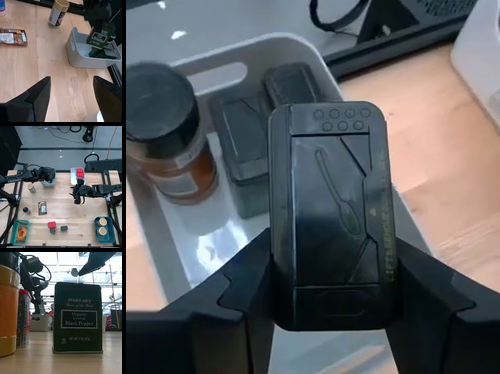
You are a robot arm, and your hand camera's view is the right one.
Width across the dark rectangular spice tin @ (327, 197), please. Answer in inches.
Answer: 1.2 in
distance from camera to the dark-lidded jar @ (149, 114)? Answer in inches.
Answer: 6.1 in
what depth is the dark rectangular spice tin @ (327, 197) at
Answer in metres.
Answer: 0.081 m
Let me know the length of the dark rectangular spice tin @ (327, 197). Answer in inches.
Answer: 2.2 in
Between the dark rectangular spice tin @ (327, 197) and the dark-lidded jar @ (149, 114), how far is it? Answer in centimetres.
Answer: 11.2 cm
